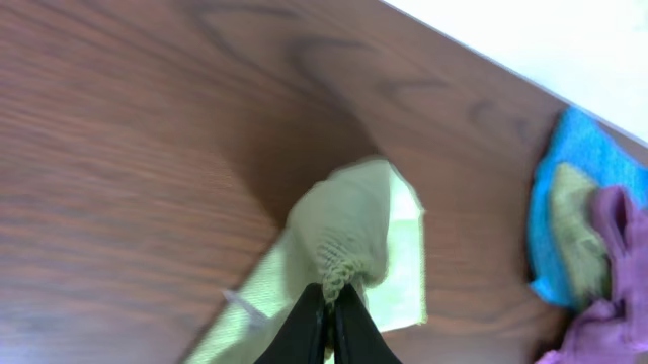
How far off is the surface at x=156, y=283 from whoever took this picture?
The camera is 22.9 centimeters from the surface at x=156, y=283.

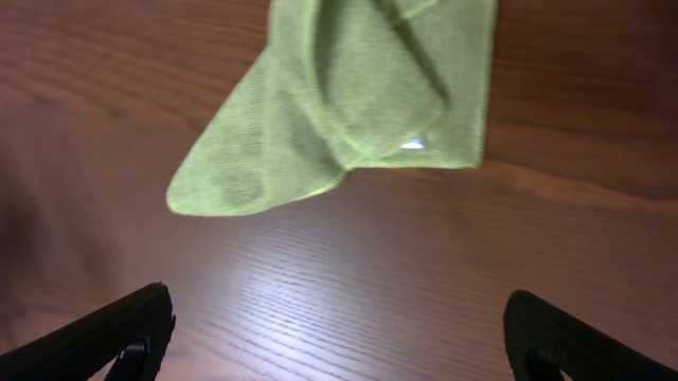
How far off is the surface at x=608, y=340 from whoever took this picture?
The camera is 6.7 centimeters from the surface at x=608, y=340.

